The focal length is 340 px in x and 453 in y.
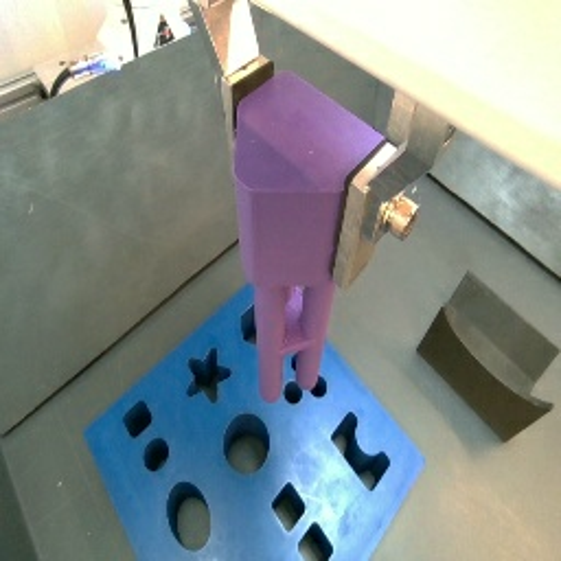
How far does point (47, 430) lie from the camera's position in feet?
1.187

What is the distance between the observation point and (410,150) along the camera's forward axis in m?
0.103

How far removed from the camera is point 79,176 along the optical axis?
369 mm

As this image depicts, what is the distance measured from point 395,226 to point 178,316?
354 millimetres

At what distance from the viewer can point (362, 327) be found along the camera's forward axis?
0.438 metres

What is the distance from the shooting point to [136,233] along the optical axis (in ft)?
1.370

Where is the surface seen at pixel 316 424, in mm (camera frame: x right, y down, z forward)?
(41, 101, 328)

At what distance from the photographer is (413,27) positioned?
0.068m

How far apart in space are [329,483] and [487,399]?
0.198m

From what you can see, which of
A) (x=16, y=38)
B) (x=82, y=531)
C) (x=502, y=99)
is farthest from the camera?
(x=16, y=38)

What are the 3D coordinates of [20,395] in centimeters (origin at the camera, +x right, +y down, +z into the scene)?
(-26.4, 8.8, 35.4)

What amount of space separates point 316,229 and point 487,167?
494 mm

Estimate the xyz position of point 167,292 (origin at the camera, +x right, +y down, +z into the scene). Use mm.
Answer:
(-138, 9, 446)

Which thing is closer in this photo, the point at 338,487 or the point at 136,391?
the point at 338,487

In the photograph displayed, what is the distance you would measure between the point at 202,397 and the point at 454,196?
47.8cm

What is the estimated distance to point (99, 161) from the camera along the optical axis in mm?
383

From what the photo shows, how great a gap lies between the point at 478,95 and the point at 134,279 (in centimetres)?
41.4

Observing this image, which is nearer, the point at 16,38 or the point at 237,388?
the point at 237,388

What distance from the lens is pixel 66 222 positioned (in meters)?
0.365

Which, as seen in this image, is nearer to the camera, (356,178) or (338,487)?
(356,178)

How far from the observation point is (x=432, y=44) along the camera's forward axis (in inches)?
2.61

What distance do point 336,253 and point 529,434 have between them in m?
0.378

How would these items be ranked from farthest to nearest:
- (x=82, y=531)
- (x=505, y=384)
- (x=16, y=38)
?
(x=16, y=38)
(x=505, y=384)
(x=82, y=531)
